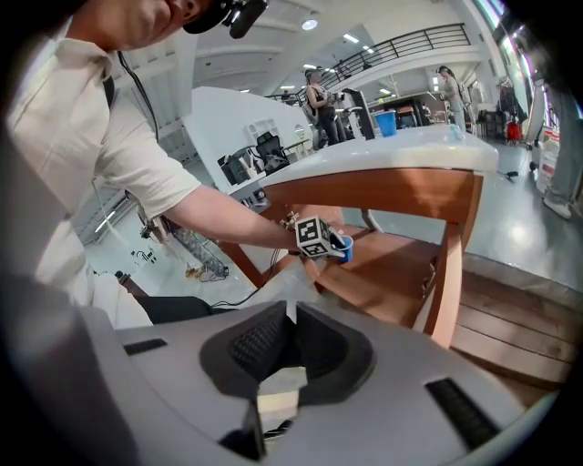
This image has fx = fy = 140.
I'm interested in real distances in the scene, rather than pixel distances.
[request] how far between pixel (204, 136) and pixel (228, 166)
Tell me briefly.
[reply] My estimate is 0.9 m.
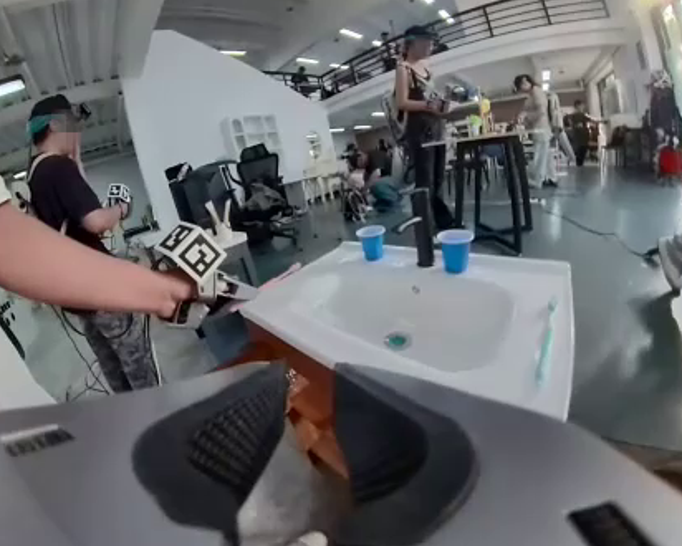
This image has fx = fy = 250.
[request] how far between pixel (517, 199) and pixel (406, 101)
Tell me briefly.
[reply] My estimate is 1.0 m.
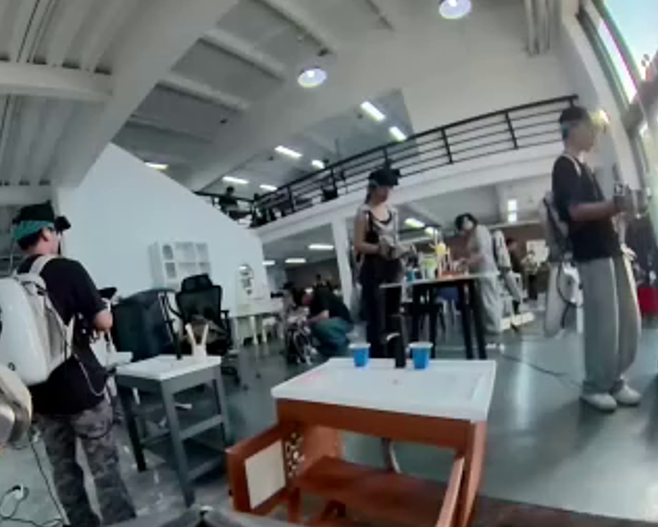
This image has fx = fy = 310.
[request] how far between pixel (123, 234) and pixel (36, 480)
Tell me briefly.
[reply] My estimate is 3.1 m.
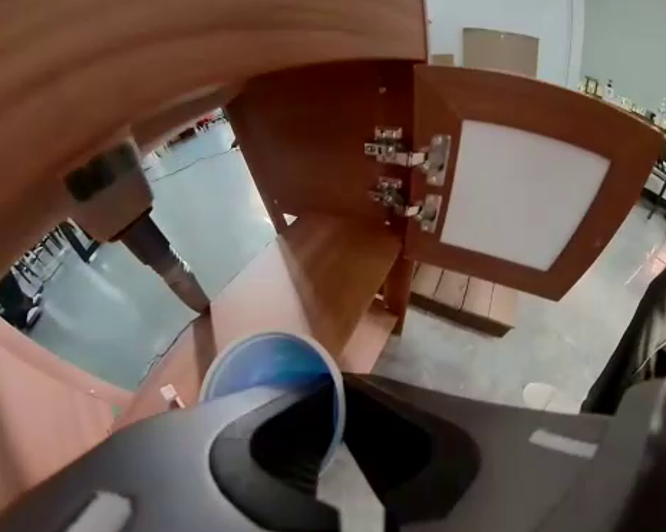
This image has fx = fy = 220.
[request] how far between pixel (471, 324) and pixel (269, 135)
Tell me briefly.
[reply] My estimate is 0.8 m.
